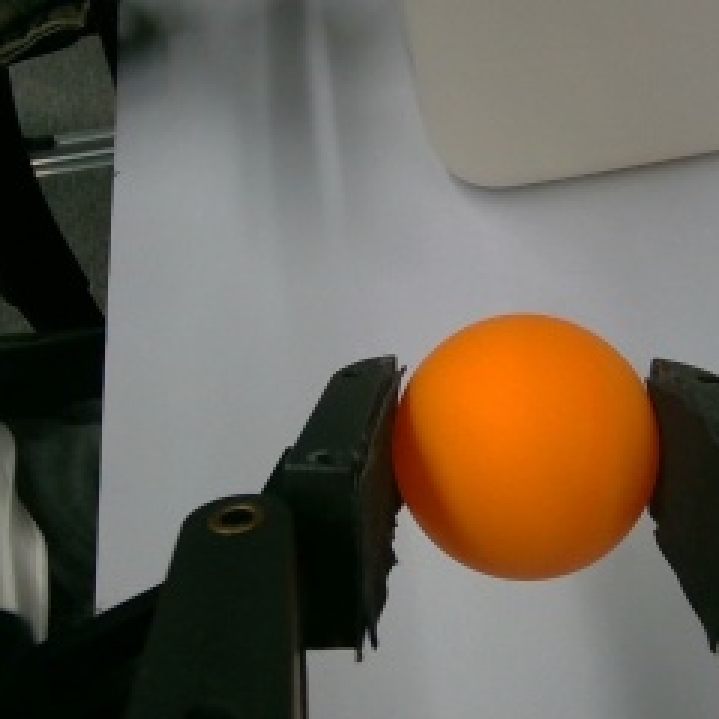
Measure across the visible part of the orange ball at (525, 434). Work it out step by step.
Physical size ≈ 3.6 cm
Endpoints: (525, 316), (525, 576)
Size in pixels = 576 - 316 = 260 px
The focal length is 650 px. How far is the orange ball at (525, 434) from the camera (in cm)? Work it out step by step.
Depth = focal length × physical size / size in pixels = 650 × 3.6 / 260 = 9.0 cm
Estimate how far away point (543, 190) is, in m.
0.299
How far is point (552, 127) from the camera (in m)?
0.260
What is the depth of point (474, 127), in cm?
25.8
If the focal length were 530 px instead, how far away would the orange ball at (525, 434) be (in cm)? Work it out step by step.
Depth = focal length × physical size / size in pixels = 530 × 3.6 / 260 = 7.3 cm
